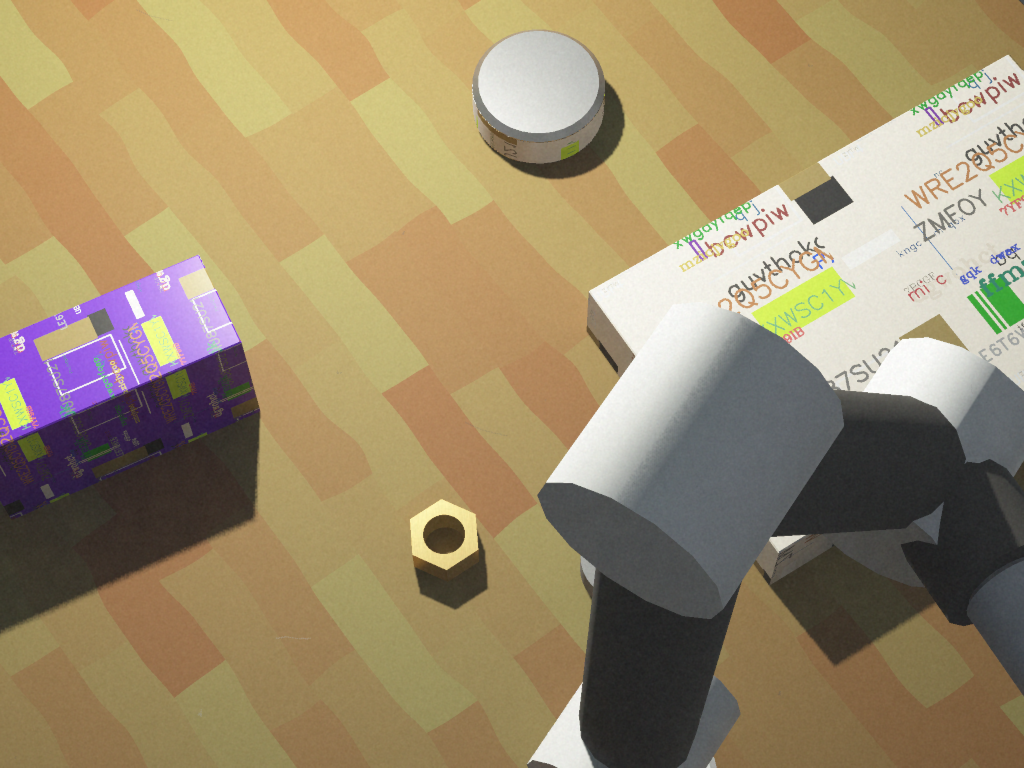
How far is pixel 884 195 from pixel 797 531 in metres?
0.54

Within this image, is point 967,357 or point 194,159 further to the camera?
point 194,159

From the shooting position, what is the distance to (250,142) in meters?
1.40

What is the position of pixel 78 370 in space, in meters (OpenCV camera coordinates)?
(-0.246, -0.008, 1.224)

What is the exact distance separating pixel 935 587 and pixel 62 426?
525mm

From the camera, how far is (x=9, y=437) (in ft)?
3.96

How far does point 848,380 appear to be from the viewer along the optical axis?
4.146ft

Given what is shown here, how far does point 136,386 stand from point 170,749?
0.21m

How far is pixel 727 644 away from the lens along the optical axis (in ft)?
4.11

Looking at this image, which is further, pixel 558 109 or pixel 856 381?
pixel 558 109

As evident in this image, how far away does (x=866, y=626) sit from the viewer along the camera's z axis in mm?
1257

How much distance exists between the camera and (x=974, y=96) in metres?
1.35

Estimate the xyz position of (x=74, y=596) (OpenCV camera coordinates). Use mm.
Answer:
(-257, 125, 1269)

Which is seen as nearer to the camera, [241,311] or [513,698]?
[513,698]

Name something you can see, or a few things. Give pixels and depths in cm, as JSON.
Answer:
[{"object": "nut", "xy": [438, 520], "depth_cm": 127.4}]

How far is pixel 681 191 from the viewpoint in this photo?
138.2 cm

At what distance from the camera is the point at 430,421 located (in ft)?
4.31

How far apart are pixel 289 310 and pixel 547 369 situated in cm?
16.6
